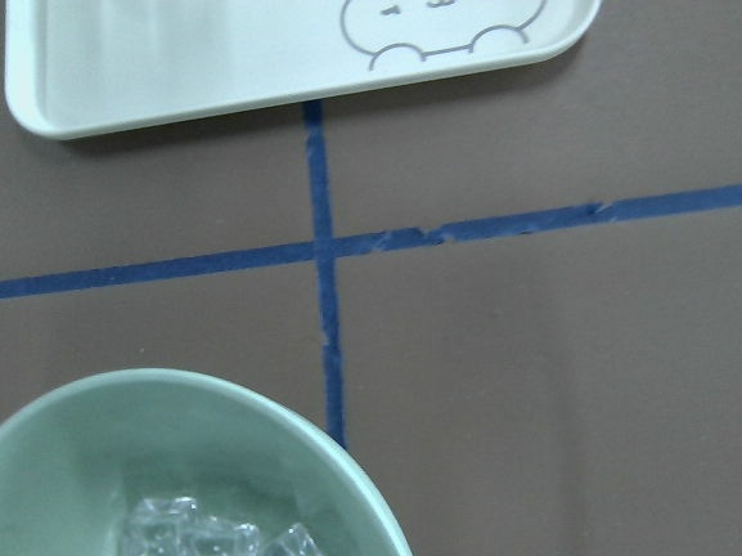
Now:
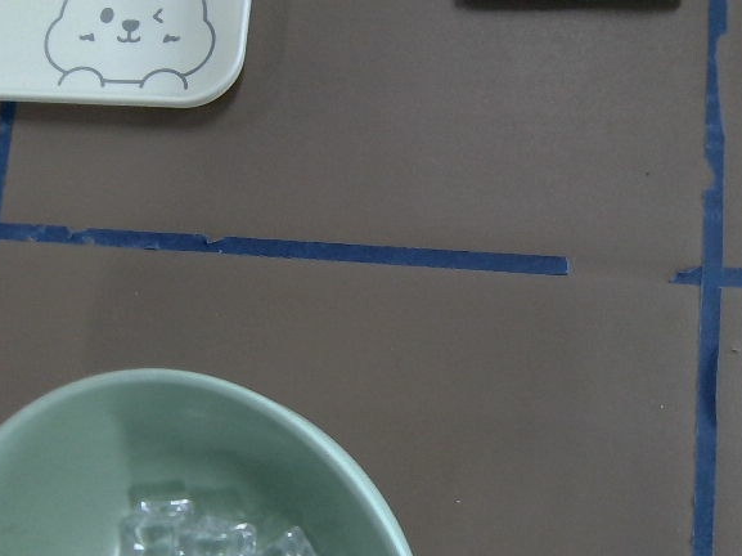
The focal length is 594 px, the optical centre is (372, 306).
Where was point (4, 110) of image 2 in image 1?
[308, 112]
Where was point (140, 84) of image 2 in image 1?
[469, 49]
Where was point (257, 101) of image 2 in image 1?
[615, 39]
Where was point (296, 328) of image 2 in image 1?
[735, 292]
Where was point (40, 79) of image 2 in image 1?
[346, 68]
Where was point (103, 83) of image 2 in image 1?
[423, 57]
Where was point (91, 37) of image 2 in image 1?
[396, 10]
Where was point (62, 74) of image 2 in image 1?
[371, 57]
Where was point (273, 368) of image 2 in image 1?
[718, 345]
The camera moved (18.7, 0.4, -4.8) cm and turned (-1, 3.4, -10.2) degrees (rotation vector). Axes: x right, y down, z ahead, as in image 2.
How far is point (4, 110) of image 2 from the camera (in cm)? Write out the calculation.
Match in image 1: (308, 112)
Lens distortion: small
With the camera's turn undone = (308, 112) rotated by (1, -3.4, 10.2) degrees = (309, 88)
Disparity in x = 309 - 4 = 305 px
Pixels from centre = 309 - 372 = -63 px
Depth = (focal length * move right - pixels from centre * move ahead) / disparity = (594 * 18.7 - (-63) * (-4.8)) / 305 = (11107.8 - 302.4) / 305 = 10805.4 / 305 = 35.4 cm
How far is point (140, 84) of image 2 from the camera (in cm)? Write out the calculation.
Match in image 1: (469, 49)
Lens distortion: small
With the camera's turn undone = (469, 49) rotated by (1, -3.4, 10.2) degrees = (478, 57)
Disparity in x = 478 - 140 = 338 px
Pixels from centre = 478 - 372 = 106 px
Depth = (focal length * move right - pixels from centre * move ahead) / disparity = (594 * 18.7 - 106 * (-4.8)) / 338 = (11107.8 - (-508.8)) / 338 = 11616.6 / 338 = 34.4 cm
